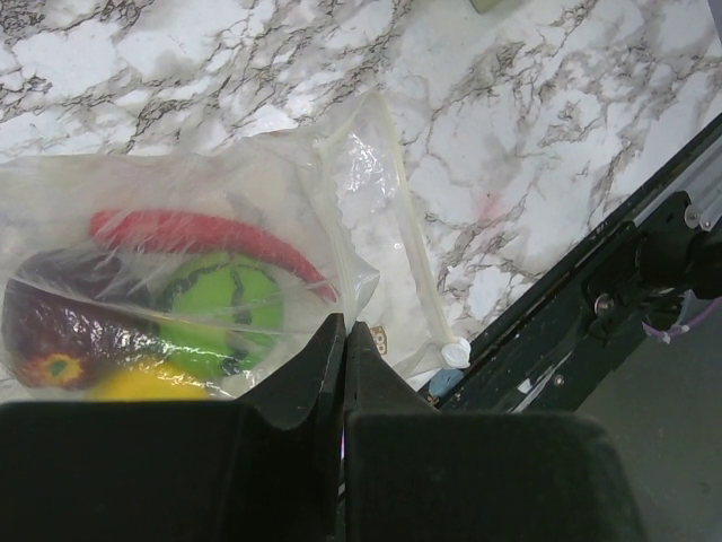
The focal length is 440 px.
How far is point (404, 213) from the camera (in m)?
0.39
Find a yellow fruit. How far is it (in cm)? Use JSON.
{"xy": [147, 381], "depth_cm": 27.3}
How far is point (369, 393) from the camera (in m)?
0.08
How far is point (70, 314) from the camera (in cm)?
26.1
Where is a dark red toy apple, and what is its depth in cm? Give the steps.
Location: (63, 332)
Edges: (77, 252), (77, 388)
Size in pixels = 388 - 252 = 136 px
Actual size ~ 8.6 cm
Depth = focal length * actual size / size in pixels = 440 * 8.6 / 136 = 27.8 cm
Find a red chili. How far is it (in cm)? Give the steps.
Location: (156, 230)
Edges: (90, 219), (305, 257)
Size in pixels = sqrt((305 - 90)**2 + (257 - 219)**2) = 218 px
Actual size ~ 14.8 cm
Depth = focal length * actual size / size in pixels = 440 * 14.8 / 218 = 29.9 cm
